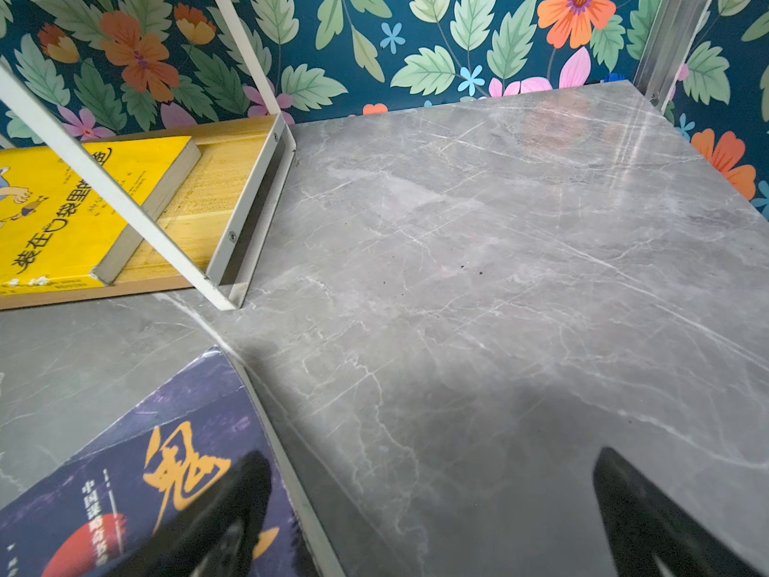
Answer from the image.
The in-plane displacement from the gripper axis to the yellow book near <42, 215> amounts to 27.1 cm to the left and 2.1 cm up.
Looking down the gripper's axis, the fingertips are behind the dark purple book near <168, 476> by 3.6 cm.
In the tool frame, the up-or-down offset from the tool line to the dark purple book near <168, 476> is 5.7 cm down.
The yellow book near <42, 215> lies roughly 32.0 cm from the fingertips.
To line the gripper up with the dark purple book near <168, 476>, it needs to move 11.9 cm to the left.
